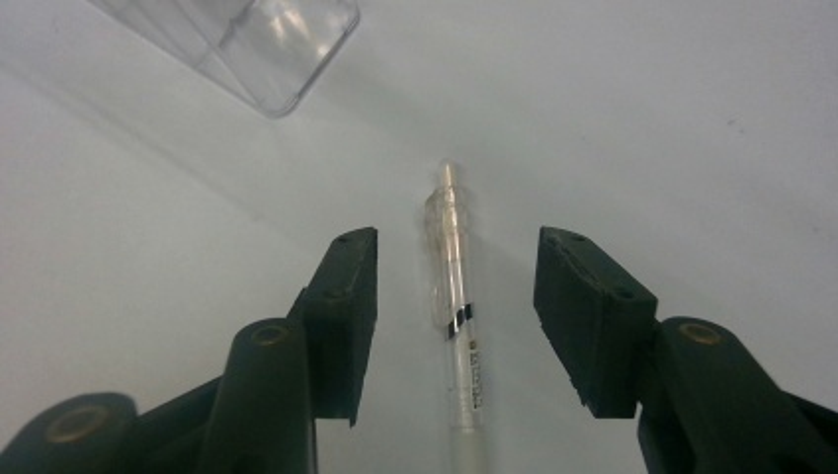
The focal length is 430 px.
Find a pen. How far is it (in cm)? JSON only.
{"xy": [445, 218], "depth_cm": 16.7}
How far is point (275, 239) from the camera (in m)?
0.166
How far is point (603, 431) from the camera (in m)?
0.154
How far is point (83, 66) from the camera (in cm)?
17.9
